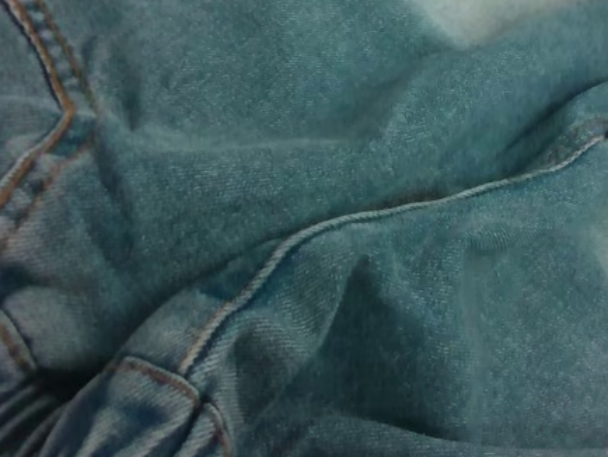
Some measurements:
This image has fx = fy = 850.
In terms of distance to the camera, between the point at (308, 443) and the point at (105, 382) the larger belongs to the point at (308, 443).
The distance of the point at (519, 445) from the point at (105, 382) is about 11.7 cm.
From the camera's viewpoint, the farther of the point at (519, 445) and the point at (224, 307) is the point at (519, 445).
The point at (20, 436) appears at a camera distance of 17.5 cm.
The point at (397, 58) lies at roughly 27.8 cm from the camera.
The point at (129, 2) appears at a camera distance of 23.3 cm.
